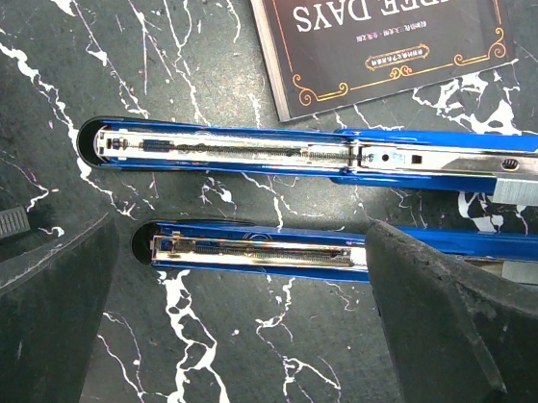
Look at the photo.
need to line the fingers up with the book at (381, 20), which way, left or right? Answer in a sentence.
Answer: The side of the gripper that the book at (381, 20) is on is the right.
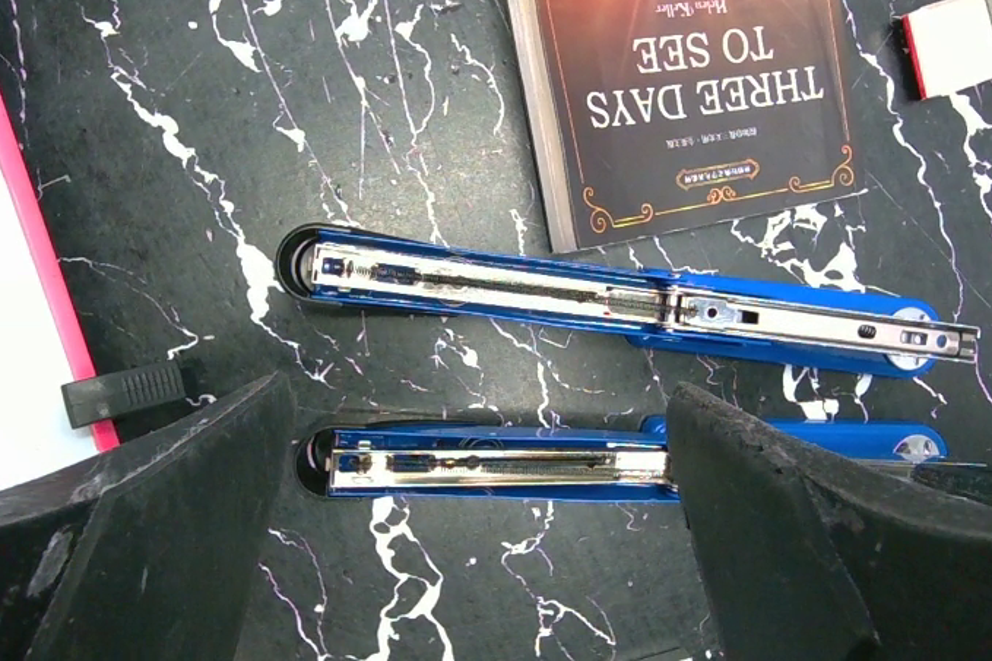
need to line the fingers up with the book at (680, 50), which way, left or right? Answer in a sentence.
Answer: The side of the gripper that the book at (680, 50) is on is the right.
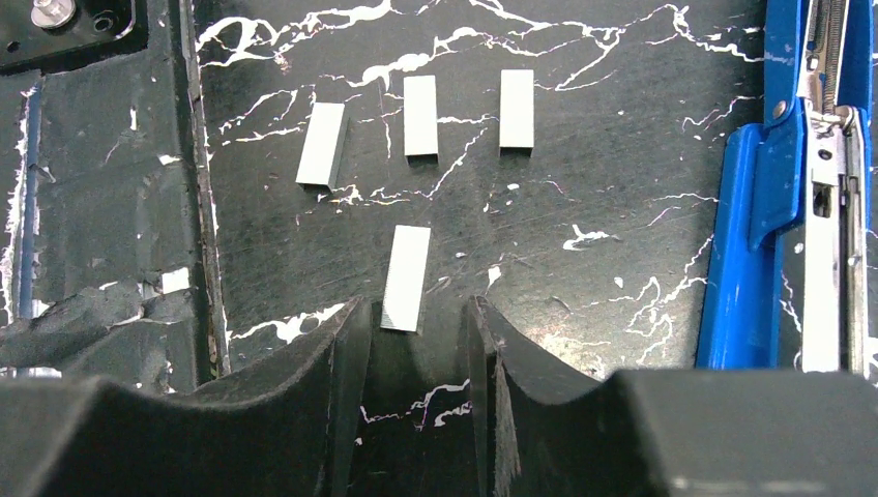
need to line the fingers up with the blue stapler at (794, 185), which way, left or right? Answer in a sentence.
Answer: The side of the gripper that the blue stapler at (794, 185) is on is the right.
